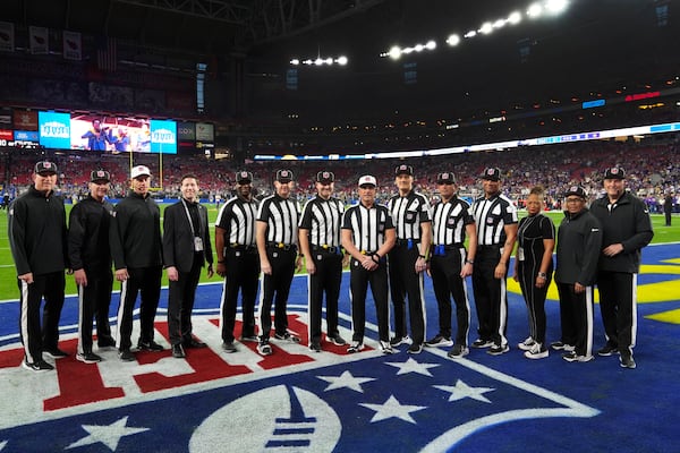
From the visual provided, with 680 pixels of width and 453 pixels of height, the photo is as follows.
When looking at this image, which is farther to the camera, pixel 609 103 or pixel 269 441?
pixel 609 103

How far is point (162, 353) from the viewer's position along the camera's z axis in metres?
5.11

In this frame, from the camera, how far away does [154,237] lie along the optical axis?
5141mm

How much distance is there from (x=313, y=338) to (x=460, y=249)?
6.25 feet

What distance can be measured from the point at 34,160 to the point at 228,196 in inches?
824

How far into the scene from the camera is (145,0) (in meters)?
38.4

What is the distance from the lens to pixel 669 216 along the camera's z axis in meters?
21.6

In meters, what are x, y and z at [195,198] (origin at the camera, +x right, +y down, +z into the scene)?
(-1.66, -0.32, 5.45)

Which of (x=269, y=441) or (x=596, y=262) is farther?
(x=596, y=262)

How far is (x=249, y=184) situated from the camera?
5.51 m

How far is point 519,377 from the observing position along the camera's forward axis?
4.37m

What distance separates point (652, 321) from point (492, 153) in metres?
51.5

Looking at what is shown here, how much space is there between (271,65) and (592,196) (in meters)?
36.8

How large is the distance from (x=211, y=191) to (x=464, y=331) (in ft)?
159

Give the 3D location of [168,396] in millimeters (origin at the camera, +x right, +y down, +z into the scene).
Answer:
(-1417, 1408, 3924)

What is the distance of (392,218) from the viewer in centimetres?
547

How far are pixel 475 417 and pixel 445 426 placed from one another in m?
0.29

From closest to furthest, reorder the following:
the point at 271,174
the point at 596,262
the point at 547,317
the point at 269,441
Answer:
the point at 269,441 < the point at 596,262 < the point at 547,317 < the point at 271,174

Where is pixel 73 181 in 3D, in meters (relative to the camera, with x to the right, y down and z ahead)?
(-26.93, -4.52, 47.97)

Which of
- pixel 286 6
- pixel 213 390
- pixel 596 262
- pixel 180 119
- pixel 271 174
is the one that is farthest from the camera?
pixel 271 174

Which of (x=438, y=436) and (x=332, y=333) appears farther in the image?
(x=332, y=333)

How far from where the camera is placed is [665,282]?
9.01 meters

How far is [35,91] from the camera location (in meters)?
46.3
